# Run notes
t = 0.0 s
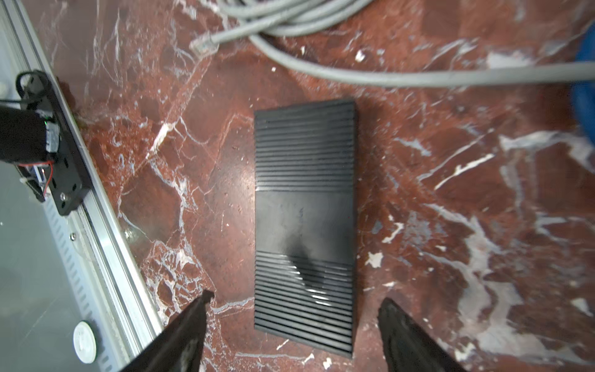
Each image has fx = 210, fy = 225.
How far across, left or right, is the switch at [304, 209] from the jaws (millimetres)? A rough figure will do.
Right 10 mm.

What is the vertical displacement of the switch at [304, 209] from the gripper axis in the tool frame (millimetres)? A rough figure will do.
Up 18 mm.

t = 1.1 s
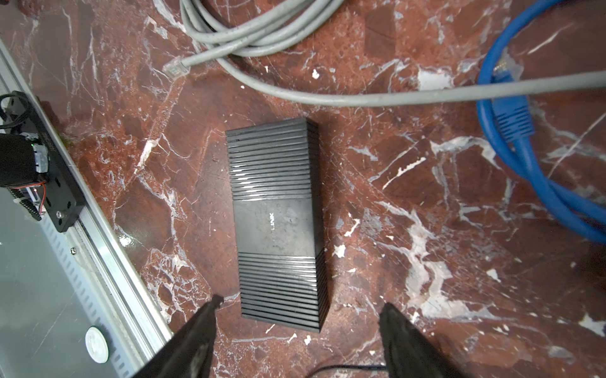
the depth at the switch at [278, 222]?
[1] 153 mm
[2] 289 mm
1

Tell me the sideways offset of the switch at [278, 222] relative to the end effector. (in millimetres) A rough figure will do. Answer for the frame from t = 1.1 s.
Left 10 mm.

